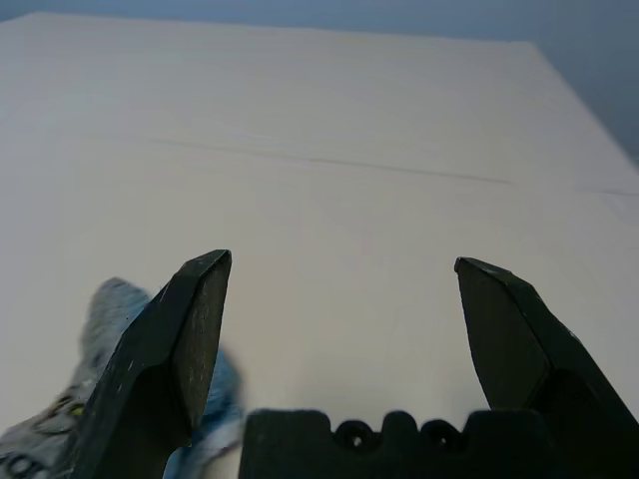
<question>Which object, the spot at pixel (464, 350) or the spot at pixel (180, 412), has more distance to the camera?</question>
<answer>Farther: the spot at pixel (464, 350)</answer>
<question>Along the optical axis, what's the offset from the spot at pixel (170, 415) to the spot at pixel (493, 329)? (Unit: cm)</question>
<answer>by 2.7 centimeters</answer>
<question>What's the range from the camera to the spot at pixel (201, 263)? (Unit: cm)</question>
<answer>It's 9.7 centimeters away.</answer>
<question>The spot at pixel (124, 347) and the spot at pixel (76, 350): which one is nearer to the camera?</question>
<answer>The spot at pixel (124, 347) is the nearer one.</answer>
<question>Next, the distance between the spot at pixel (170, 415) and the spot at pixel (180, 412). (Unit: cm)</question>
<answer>My estimate is 0.3 centimeters.</answer>
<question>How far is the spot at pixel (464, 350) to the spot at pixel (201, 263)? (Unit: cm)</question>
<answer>Roughly 18.2 centimeters.</answer>
